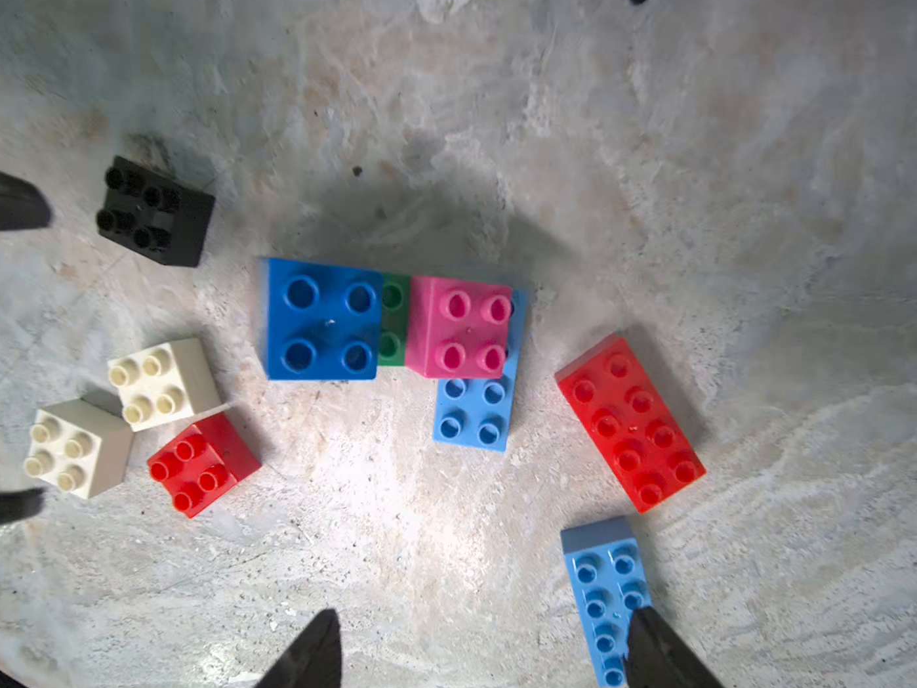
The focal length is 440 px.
Question: When the light blue oblong brick at <603, 593> is pulled away from the pink brick at <460, 325>, which side of the light blue oblong brick at <603, 593> goes first, right or left?
(A) right
(B) left
Answer: (A) right

Question: From the camera's view, to catch the pink brick at <460, 325> before it topples sideways into the light blue oblong brick at <603, 593>, put the support on its left or right side?
(A) right
(B) left
Answer: (A) right

